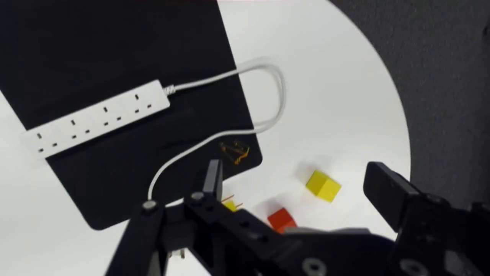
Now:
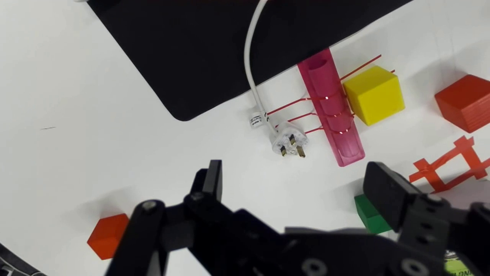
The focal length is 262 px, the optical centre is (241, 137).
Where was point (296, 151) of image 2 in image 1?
[179, 253]
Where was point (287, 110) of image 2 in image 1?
hidden
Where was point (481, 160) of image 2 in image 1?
hidden
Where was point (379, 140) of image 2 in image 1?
hidden
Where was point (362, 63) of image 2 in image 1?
[225, 198]
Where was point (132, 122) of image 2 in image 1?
[56, 231]
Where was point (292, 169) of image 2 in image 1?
[179, 265]
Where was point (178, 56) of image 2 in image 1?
[104, 189]
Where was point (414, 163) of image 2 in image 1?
hidden
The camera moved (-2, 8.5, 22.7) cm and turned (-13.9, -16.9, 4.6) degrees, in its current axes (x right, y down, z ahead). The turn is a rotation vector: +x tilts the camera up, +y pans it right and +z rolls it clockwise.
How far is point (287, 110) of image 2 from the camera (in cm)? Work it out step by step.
Same point in image 1: hidden, so can't triangulate
Depth ≈ 37.6 cm
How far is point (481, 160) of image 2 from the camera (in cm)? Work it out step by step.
Same point in image 1: hidden, so can't triangulate
Depth ≈ 44.0 cm
